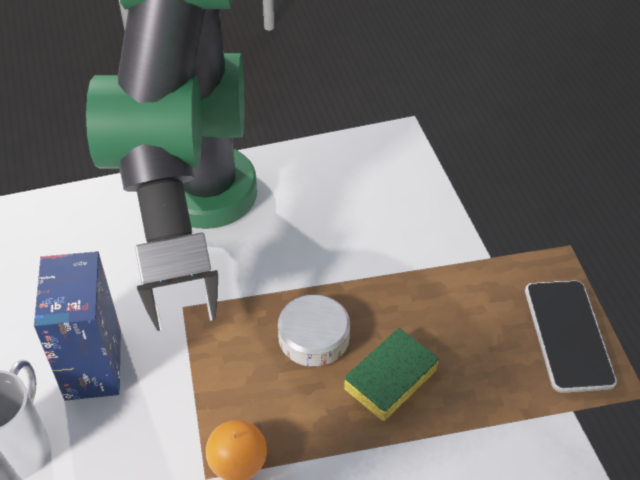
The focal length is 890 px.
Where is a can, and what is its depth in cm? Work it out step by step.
Pixel: (314, 330)
Edges: (278, 331), (349, 331)
Size in the image = 349 - 278 = 71 px
Physical size ~ 8.3 cm
Distance from the camera = focal length * physical size / size in the image = 890 * 8.3 / 71 = 104.0 cm
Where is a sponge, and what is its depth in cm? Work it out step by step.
Pixel: (391, 373)
Edges: (361, 402), (419, 344)
Size in the image = sqrt((419 - 361)**2 + (402 - 344)**2) = 82 px
Physical size ~ 9.8 cm
Distance from the camera = focal length * physical size / size in the image = 890 * 9.8 / 82 = 106.4 cm
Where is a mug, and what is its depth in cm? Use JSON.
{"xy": [27, 426], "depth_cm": 90.7}
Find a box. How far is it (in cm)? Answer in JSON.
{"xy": [78, 325], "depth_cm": 91.1}
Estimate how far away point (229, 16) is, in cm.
252.7
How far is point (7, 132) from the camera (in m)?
2.210
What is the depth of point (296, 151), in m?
1.283
